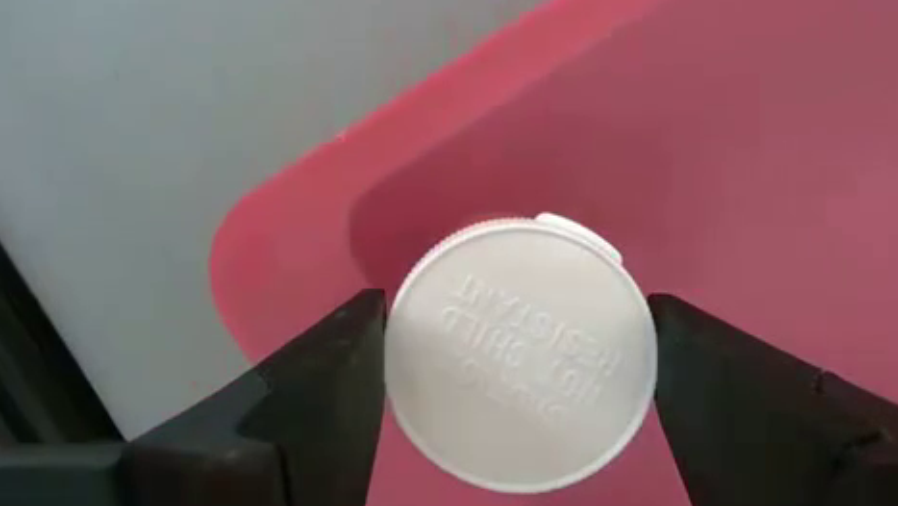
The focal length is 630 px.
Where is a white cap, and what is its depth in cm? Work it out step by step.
Position in the image: (520, 353)
Endpoints: (521, 218), (521, 493)
Apparent size = 493 − 218 = 275 px
Real size ≈ 4.5 cm
Distance = focal length × real size / apparent size = 630 × 4.5 / 275 = 10.3 cm
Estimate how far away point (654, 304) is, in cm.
10.3
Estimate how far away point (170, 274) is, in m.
0.196
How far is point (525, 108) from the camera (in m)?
0.183
